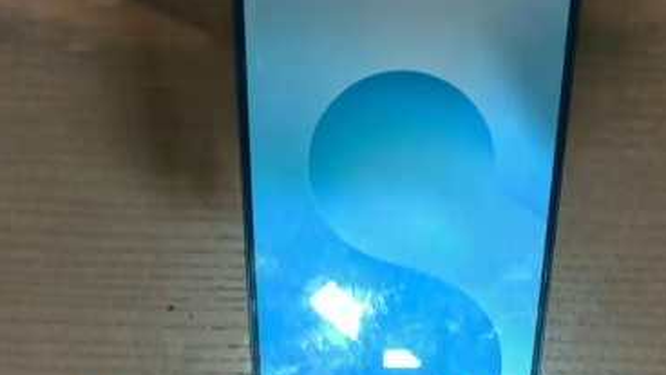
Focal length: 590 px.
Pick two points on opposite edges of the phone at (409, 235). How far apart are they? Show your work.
Real size: about 7.5 cm
Opposite edges: (247, 233), (553, 237)
Apparent size = sqrt((553 - 247)^2 + (237 - 233)^2) = 306 px
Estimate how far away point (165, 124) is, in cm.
14.4
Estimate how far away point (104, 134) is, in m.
0.145
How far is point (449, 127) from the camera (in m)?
0.136
